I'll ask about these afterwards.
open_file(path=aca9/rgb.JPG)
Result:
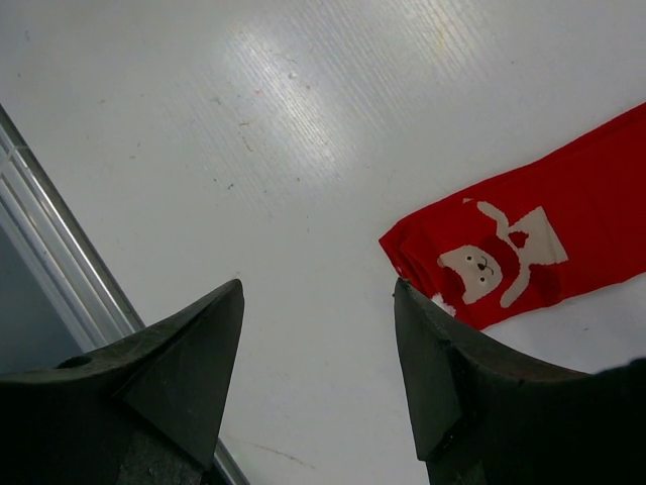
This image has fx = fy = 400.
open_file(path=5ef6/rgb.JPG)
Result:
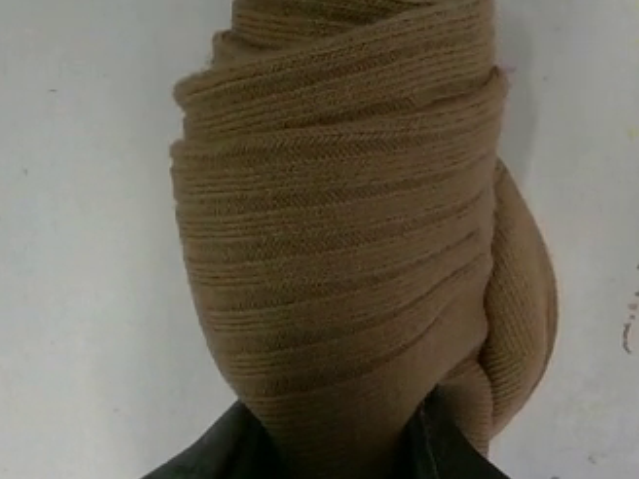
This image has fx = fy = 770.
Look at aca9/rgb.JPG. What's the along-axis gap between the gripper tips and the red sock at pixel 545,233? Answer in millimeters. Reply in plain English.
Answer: Estimated 76 mm.
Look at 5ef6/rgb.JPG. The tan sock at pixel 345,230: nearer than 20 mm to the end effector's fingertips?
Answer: No.
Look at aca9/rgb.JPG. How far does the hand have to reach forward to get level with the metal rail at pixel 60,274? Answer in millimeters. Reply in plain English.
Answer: 166 mm more.
